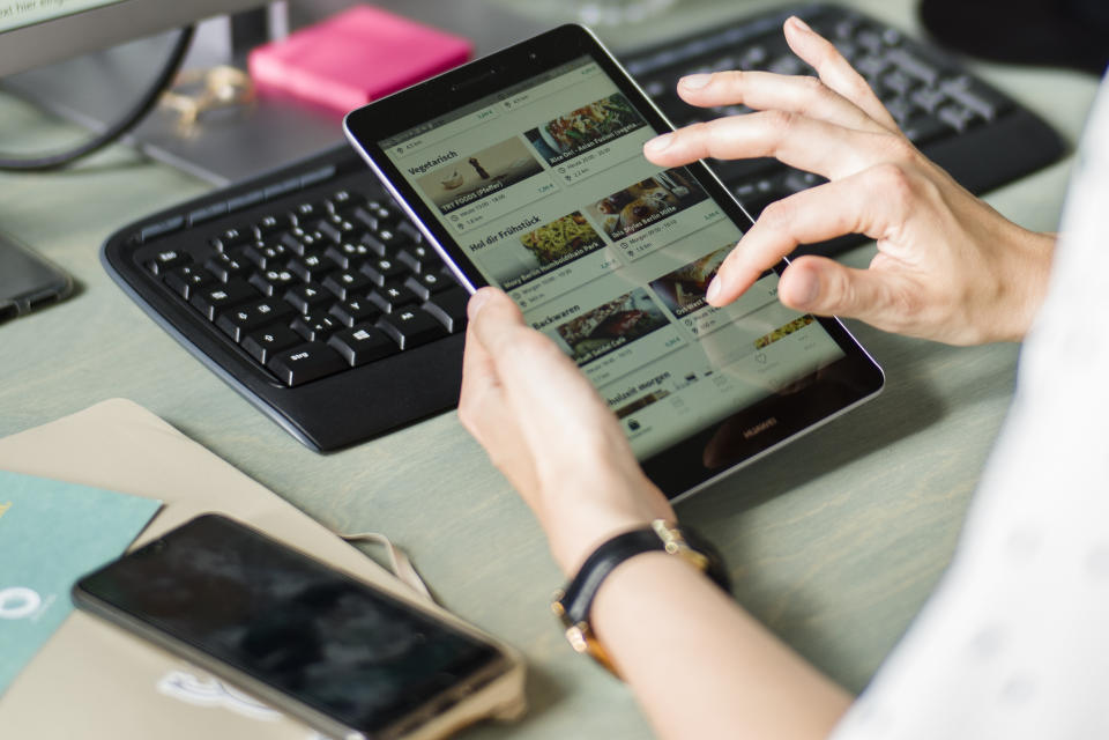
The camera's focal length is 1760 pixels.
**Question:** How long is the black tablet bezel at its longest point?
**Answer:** 7.8 in.

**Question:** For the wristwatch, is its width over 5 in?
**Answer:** No.

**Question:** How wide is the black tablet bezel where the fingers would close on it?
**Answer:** 3.9 in.

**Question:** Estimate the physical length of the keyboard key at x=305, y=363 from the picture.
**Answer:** 1.2 in.

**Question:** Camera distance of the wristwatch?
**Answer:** 22.7 in.

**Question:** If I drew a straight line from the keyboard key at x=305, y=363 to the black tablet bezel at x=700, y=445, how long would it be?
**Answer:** 6.3 in.

